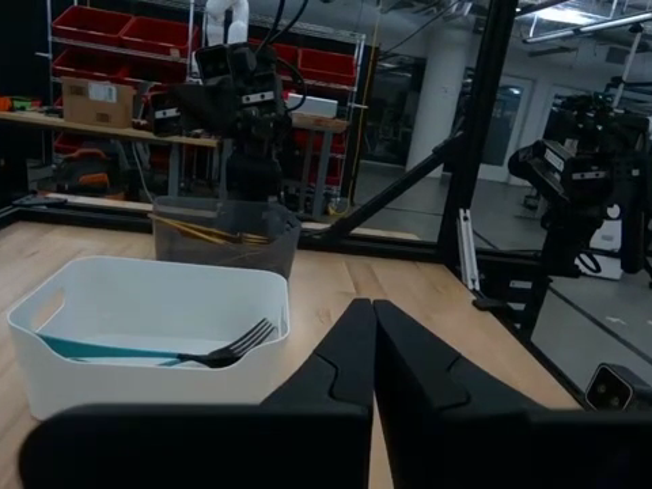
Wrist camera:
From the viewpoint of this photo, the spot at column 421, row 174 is 0.77 m away.
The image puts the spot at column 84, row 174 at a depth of 2.61 m.
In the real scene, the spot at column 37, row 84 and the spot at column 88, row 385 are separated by 4.61 m, point to point.
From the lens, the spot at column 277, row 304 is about 0.43 m away.
